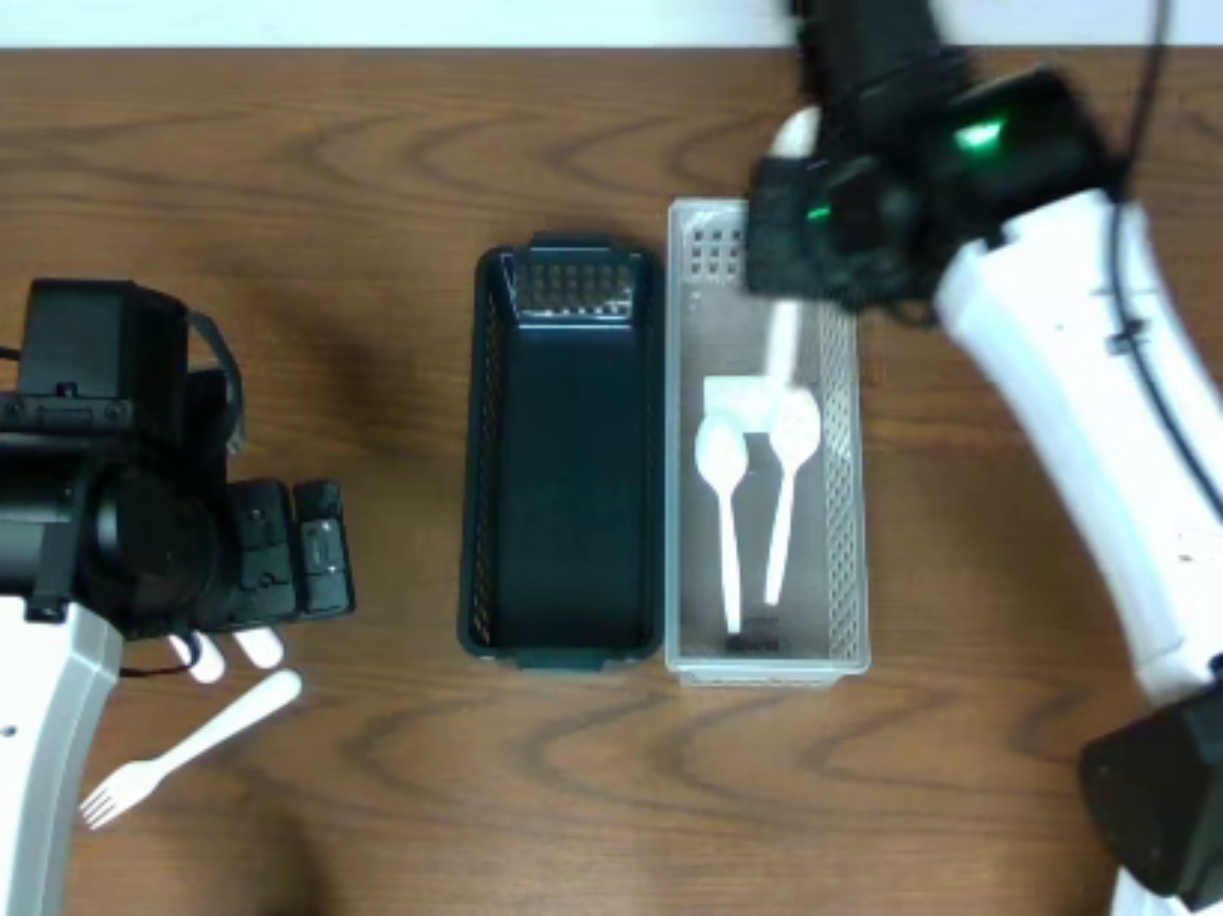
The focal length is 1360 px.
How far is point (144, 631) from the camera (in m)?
0.620
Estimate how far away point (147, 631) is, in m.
0.619
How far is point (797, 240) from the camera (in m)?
0.678
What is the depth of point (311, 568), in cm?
63.7
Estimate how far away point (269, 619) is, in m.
0.615
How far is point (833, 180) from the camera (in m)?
0.638
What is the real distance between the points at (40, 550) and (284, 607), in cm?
18.6
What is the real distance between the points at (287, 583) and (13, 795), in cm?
21.3
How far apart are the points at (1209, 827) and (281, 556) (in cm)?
39.6
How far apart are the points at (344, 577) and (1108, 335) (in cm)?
34.8
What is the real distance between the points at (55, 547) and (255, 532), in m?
0.186
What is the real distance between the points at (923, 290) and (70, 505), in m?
0.325
